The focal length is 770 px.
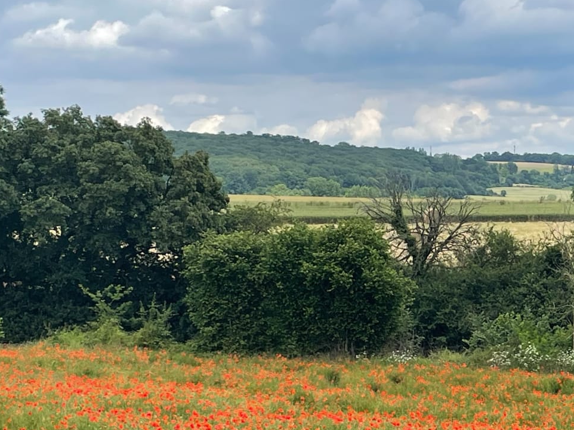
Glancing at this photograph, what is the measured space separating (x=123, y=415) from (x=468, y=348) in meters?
22.3

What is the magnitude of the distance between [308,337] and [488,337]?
7563 millimetres

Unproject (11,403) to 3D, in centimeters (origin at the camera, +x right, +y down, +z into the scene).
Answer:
(-541, 376, 1570)

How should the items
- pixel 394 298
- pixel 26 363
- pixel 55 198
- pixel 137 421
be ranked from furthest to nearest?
pixel 55 198, pixel 394 298, pixel 26 363, pixel 137 421

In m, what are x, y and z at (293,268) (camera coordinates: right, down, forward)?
(0.28, 2.21, 32.03)

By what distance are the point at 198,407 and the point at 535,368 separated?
15875 mm

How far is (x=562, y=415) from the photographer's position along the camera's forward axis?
16.3 m

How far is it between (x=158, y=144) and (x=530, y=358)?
2378cm

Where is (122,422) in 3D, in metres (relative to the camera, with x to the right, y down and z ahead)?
(-2.70, 3.42, 12.79)

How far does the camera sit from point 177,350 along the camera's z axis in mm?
31624

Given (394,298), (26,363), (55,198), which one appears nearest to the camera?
(26,363)

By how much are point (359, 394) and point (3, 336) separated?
89.0 ft

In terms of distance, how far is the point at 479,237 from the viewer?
39248mm

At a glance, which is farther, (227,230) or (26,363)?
(227,230)

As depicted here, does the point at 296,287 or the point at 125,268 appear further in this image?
the point at 125,268

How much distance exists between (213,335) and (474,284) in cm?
1277

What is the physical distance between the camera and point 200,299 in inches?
1327

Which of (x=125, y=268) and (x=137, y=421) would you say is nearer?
(x=137, y=421)

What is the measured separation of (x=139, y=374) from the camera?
2261cm

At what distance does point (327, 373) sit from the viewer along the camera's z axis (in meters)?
23.5

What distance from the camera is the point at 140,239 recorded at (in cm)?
4136

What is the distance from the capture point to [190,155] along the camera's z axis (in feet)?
141

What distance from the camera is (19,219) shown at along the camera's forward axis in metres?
44.3
